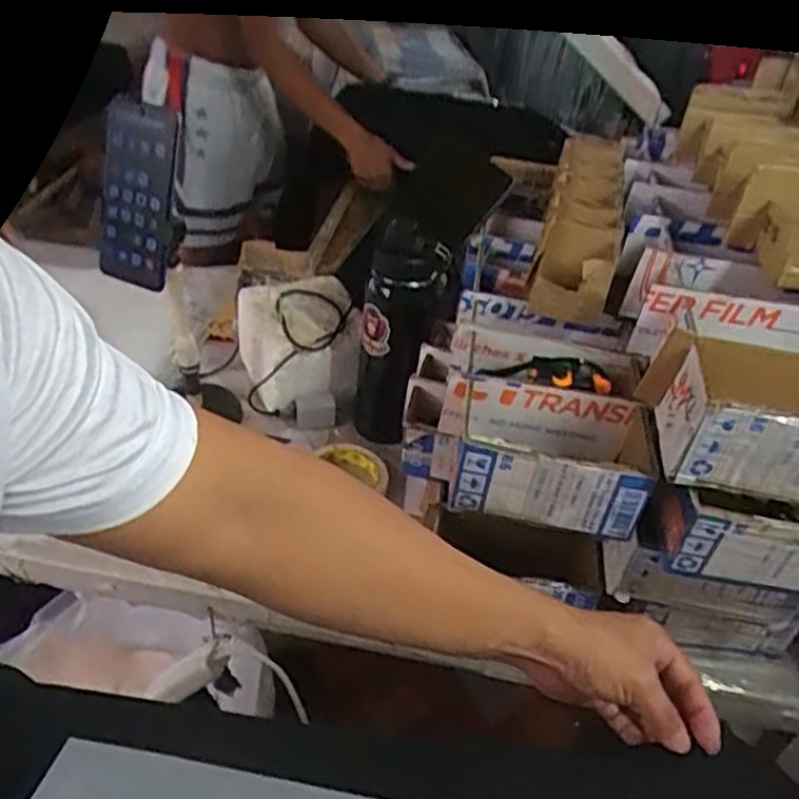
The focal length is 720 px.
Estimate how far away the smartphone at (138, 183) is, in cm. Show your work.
Edges: (141, 101), (133, 284)
Physical span parallel to the image plane ~ 17.0 cm
Apparent span = sqrt((141 - 133)**2 + (284 - 101)**2) = 183 px
Distance from the camera = focal length * physical span / apparent span = 720 * 17.0 / 183 = 66.9 cm
